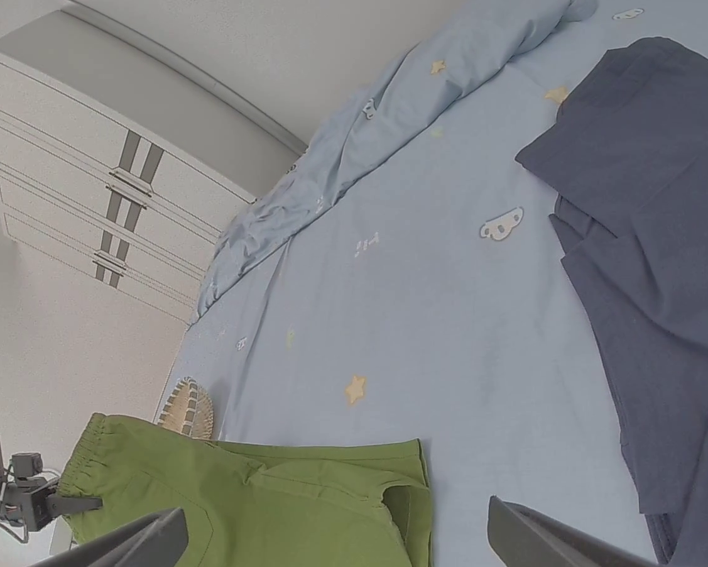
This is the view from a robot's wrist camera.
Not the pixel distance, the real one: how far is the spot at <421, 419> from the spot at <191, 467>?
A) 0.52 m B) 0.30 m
B) 0.30 m
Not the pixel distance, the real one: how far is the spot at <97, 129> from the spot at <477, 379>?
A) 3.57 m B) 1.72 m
B) 1.72 m
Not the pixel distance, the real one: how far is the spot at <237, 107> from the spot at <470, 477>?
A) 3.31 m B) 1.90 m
B) 1.90 m
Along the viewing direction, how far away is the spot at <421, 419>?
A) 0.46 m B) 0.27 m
B) 0.27 m
